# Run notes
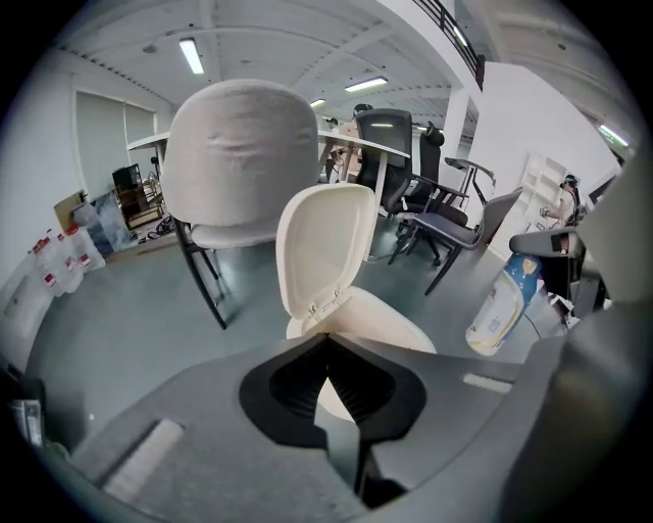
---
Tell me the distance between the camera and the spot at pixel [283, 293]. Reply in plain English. Approximately 20.1 cm.
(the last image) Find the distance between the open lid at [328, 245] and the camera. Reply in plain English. The camera is 24.6 cm from the open lid at [328, 245].
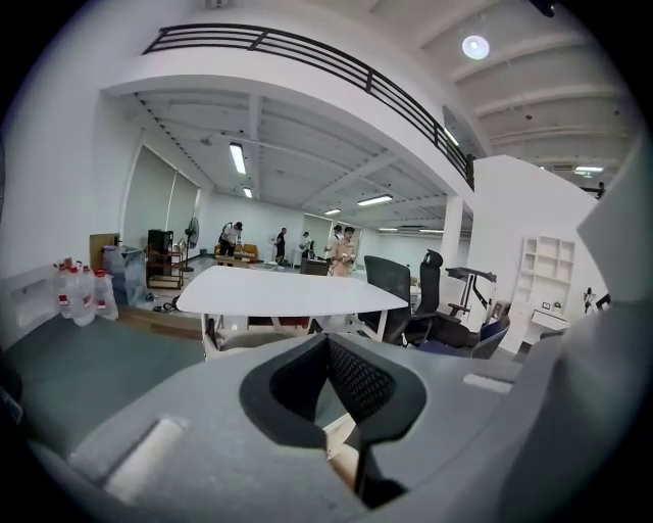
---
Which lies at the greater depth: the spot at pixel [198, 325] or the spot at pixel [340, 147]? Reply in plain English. I'd go with the spot at pixel [340, 147].
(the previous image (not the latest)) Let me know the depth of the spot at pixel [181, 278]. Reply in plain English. Roughly 75.2 cm from the viewpoint.
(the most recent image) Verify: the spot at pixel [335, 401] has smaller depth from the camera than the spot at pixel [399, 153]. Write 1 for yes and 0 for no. 1
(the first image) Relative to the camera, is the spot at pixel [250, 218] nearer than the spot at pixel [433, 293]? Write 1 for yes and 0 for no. 1
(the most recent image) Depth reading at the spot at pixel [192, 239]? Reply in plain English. Approximately 342.7 cm.
